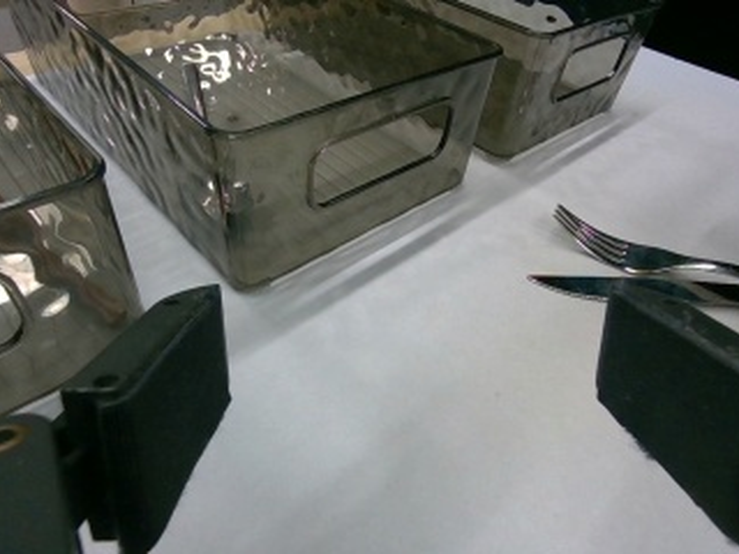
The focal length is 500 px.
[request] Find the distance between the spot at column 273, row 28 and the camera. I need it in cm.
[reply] 38 centimetres
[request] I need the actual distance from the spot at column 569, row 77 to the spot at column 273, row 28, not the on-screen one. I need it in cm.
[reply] 22 centimetres
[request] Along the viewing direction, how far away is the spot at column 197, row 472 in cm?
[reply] 16 centimetres
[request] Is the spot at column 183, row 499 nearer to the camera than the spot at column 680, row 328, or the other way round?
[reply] the spot at column 680, row 328
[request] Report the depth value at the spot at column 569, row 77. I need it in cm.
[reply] 30 centimetres
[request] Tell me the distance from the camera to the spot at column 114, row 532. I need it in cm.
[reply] 7 centimetres
